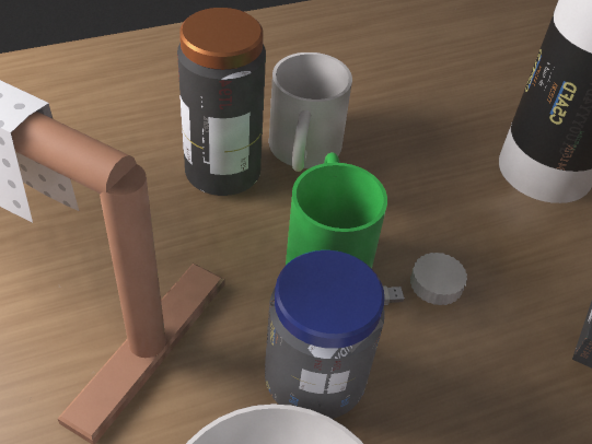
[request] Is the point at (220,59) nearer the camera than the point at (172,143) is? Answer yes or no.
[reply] Yes.
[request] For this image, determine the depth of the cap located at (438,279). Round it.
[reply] Approx. 23in.
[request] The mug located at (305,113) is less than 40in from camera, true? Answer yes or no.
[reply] Yes.
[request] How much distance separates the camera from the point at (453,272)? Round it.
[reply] Approx. 23in.
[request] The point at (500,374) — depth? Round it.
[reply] Approx. 22in.
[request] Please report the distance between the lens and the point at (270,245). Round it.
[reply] Approx. 24in.
